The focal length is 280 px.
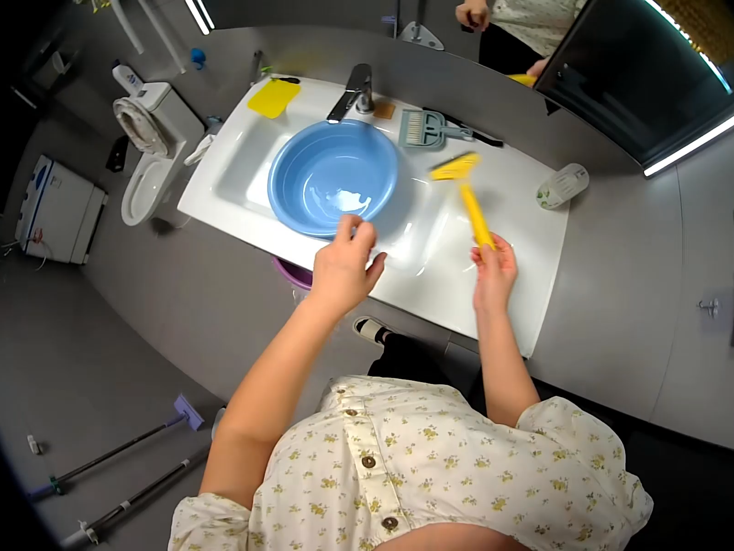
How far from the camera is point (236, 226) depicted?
25.18 inches

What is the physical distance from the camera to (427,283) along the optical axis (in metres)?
0.645

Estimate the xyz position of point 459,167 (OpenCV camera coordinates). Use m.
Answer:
(0.160, -0.190, 0.451)

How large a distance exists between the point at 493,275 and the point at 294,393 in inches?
13.13

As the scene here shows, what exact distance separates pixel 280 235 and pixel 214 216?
200 millimetres

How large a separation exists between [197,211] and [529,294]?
34.14 inches

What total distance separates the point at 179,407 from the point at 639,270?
172.5 cm

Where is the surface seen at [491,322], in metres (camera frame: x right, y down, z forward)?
(0.190, 0.073, 0.401)

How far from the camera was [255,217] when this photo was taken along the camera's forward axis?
65.8 cm

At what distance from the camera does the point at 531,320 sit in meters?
0.573

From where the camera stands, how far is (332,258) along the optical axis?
0.355 m

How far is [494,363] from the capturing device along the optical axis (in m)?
0.382

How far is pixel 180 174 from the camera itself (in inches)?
51.49

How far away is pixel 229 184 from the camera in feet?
2.411

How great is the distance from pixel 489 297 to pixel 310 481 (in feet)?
1.158

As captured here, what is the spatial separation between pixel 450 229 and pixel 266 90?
67.3cm

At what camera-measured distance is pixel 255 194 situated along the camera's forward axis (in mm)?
800

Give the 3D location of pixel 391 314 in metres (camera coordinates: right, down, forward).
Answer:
(0.113, 0.185, 1.315)
